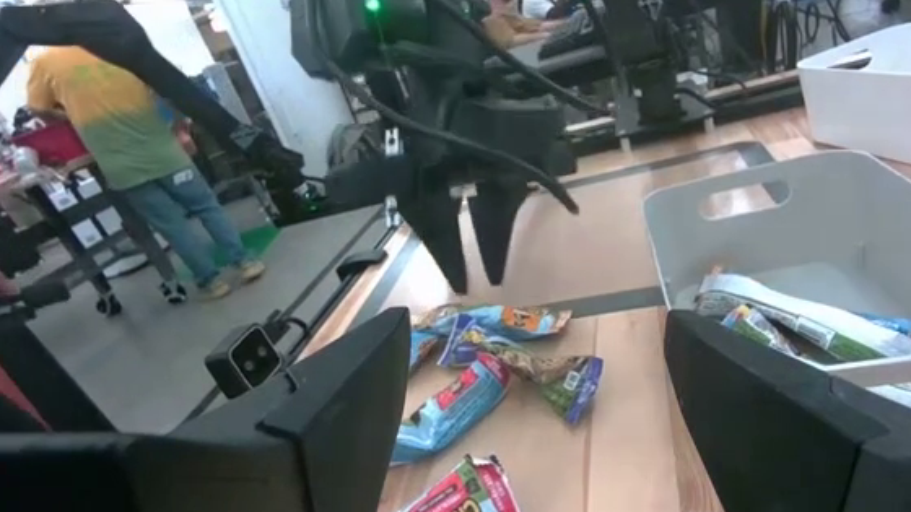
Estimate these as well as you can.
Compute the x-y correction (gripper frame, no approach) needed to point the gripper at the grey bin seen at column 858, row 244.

23.2 cm right / 7.0 cm down.

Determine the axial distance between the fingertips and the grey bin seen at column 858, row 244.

Around 22.6 cm.

